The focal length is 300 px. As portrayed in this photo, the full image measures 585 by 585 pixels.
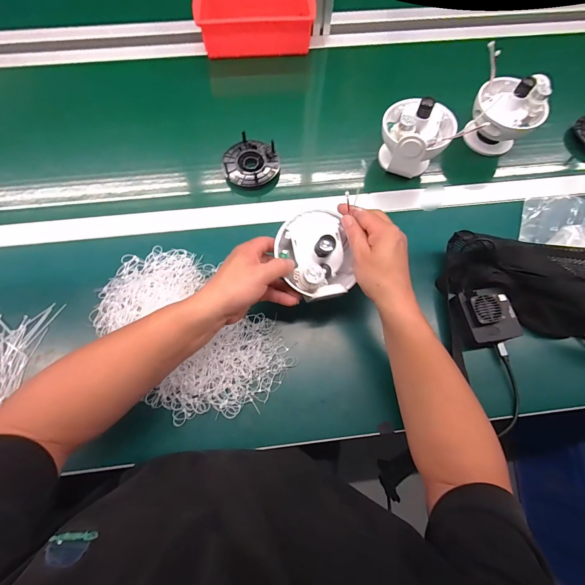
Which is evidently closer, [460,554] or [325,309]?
[460,554]

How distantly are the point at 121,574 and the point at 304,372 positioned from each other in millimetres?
280

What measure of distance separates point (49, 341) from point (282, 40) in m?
0.715

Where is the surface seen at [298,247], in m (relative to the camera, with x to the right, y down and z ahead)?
(0.008, -0.060, 0.396)

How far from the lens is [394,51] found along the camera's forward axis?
70.5cm

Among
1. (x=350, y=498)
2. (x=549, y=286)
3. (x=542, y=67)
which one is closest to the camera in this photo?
(x=350, y=498)

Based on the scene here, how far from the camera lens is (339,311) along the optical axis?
490mm

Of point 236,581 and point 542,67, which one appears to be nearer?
point 236,581

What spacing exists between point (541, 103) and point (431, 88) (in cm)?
30.7

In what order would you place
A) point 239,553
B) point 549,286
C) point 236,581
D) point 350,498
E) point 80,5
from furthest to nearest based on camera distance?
point 80,5
point 549,286
point 350,498
point 239,553
point 236,581

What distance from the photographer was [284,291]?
1.315ft

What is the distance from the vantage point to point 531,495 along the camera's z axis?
93.8 centimetres

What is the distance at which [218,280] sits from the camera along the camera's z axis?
1.111 ft

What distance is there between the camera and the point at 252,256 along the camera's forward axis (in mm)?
364

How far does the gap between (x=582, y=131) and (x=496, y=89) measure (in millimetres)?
196

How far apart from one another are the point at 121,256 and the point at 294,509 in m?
0.435

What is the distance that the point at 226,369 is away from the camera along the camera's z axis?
417mm

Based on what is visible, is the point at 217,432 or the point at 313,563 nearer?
the point at 313,563

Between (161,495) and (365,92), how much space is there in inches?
36.75

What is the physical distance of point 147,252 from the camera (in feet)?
1.616

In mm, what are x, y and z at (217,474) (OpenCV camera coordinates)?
(-81, 196, 323)

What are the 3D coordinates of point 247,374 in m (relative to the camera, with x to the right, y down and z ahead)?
(-0.064, 0.115, 0.421)

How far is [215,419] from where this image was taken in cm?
40.9
